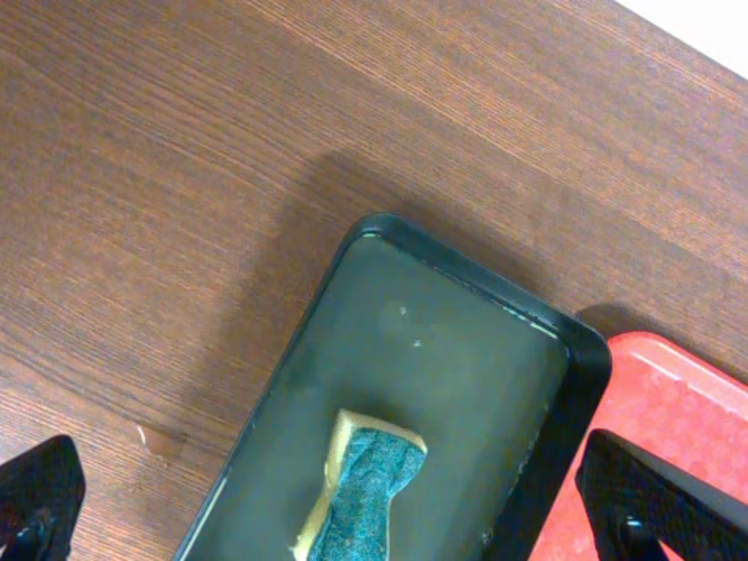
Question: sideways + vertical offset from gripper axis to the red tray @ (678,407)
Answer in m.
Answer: 0.248 m right and 0.168 m down

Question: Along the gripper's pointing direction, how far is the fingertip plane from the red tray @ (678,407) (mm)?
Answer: 215 mm

